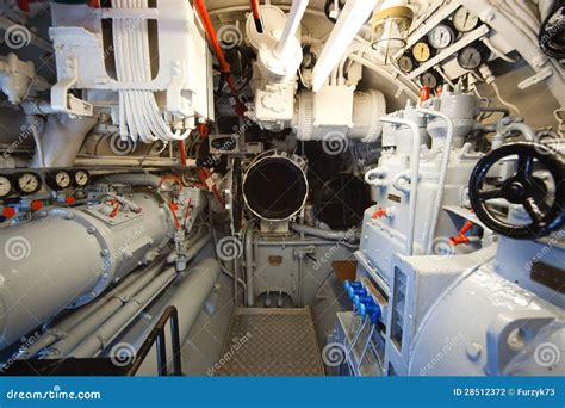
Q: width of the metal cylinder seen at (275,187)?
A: Best guess: 54 cm.
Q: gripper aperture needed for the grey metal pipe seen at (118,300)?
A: 8 cm, roughly.
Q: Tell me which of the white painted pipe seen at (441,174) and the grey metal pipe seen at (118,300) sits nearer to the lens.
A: the white painted pipe
